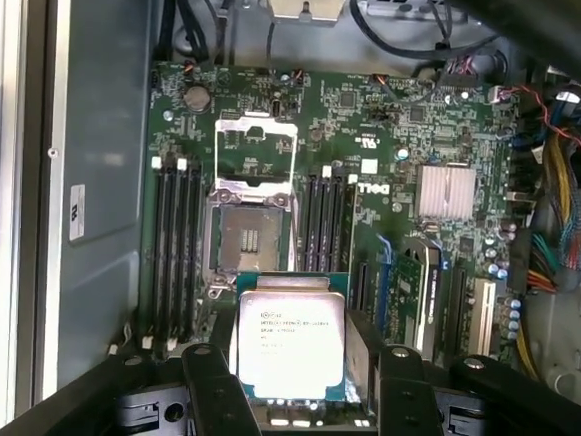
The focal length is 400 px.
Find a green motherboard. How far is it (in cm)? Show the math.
Location: (371, 178)
Endpoints: (143, 204), (511, 224)
Size in the image = √((511 − 143)² + (224 − 204)²) = 369 px
Actual size ≈ 30.5 cm
Depth = focal length × actual size ÷ size in the image = 400 × 30.5 ÷ 369 = 33.1 cm
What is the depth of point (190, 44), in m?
0.336
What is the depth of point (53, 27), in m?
0.174
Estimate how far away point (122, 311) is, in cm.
31.1
